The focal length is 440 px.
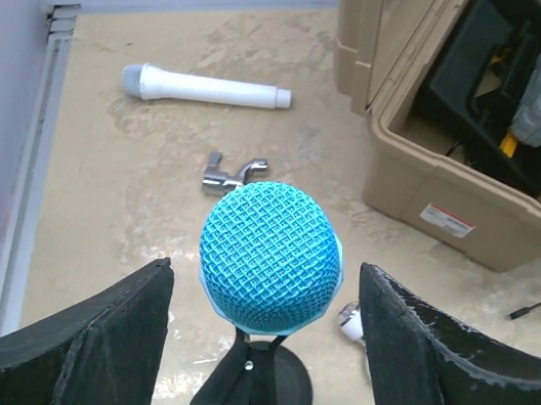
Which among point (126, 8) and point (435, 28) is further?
point (126, 8)

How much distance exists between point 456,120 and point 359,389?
32.4 cm

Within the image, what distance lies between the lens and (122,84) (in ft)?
2.119

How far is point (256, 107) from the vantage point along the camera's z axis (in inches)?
24.77

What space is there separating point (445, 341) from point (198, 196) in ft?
1.650

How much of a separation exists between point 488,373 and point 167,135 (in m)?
0.585

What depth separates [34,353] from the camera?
7.5 cm

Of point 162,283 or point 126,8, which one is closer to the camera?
point 162,283

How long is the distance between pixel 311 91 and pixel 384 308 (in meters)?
0.569

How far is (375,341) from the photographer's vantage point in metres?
0.118

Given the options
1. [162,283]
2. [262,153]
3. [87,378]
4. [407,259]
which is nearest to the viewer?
[87,378]

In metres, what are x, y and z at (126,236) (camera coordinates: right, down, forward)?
(-0.174, 0.042, 0.544)

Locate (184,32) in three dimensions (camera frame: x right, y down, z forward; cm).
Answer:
(-13.4, -26.8, 69.3)

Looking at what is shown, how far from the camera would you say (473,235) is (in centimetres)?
47.7

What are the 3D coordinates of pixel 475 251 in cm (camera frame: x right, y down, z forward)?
(24.2, 5.7, 50.5)

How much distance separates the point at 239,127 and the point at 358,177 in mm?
178

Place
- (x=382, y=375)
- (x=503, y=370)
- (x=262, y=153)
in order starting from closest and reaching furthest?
(x=503, y=370) < (x=382, y=375) < (x=262, y=153)

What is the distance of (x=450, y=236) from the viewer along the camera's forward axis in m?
0.512

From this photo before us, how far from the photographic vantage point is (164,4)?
2.363 feet

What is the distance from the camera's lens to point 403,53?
0.437 metres

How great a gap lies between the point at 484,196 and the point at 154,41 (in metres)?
0.534

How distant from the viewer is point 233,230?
131 millimetres

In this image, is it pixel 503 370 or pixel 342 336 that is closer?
pixel 503 370
